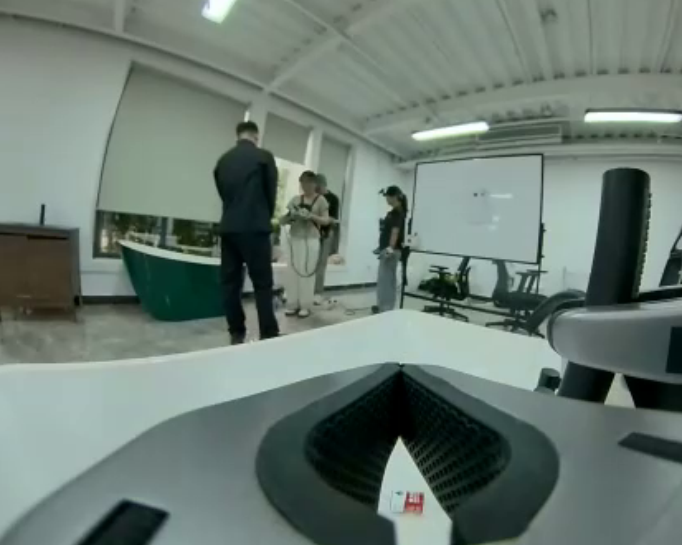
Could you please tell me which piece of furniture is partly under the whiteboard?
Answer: Black office chairs.
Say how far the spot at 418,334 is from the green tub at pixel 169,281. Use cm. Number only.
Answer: 210
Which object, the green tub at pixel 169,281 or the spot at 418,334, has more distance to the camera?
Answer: green tub at pixel 169,281
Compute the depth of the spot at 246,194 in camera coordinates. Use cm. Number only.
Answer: 170
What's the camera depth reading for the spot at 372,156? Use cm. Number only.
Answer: 418
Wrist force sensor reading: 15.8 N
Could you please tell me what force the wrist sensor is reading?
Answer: 15.8 N
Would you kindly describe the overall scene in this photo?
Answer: The photo shows a bright room with white walls, a white beamed ceiling and large windows with blinds, where several people are standing. A green tub, a wooden cabinet, a whiteboard and some office chairs are around the room. In the foreground is a gripper with dark, textured fingers above a white surface.
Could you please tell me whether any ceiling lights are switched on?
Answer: Yes, there are ceiling lights switched on.
